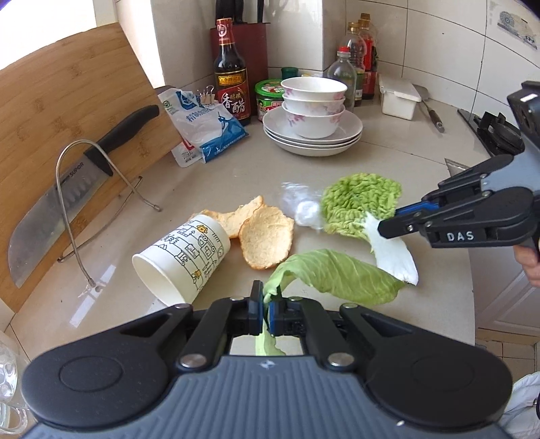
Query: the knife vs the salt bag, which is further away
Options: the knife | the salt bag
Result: the salt bag
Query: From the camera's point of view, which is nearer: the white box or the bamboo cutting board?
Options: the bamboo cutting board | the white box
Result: the bamboo cutting board
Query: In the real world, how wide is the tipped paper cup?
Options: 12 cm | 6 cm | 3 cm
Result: 6 cm
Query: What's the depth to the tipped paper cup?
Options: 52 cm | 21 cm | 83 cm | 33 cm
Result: 21 cm
